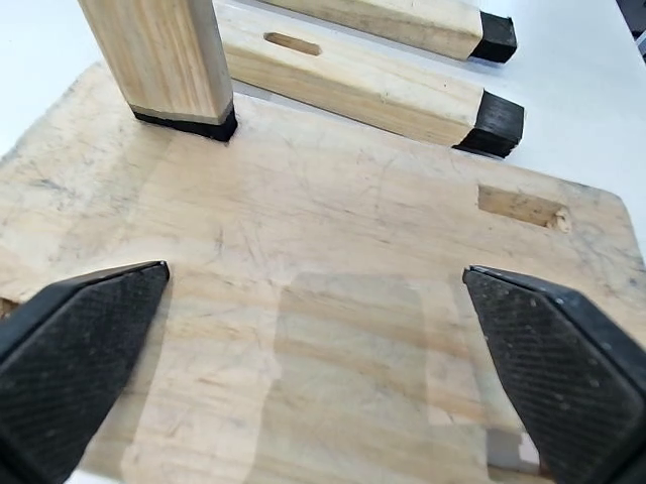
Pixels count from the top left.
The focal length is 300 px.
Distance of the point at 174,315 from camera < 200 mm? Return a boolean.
True
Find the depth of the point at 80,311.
Roughly 69 mm.
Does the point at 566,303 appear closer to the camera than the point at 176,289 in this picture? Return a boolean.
True
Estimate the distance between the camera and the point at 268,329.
The point at 268,329 sits about 97 mm away.
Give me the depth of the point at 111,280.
About 80 mm.
